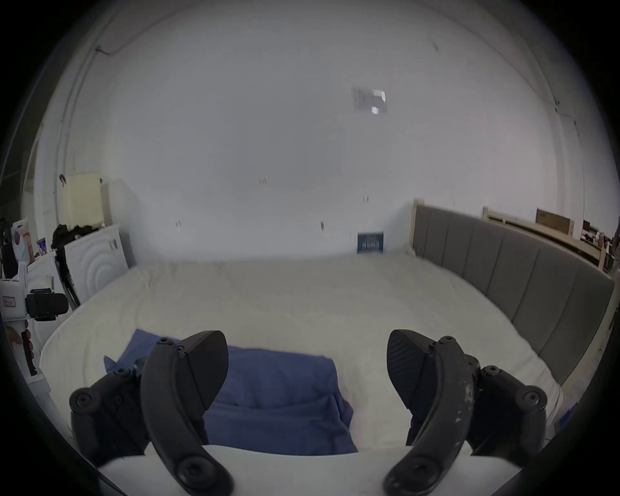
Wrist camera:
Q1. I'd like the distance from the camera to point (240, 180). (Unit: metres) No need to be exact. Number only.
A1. 1.00

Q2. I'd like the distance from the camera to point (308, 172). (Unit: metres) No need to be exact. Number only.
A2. 1.01

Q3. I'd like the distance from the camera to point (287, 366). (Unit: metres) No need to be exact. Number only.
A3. 0.36

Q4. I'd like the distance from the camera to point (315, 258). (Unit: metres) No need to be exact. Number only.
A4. 1.07

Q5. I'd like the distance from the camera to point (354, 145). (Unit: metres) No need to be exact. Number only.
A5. 0.97

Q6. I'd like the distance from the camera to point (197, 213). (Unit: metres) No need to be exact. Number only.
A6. 1.04

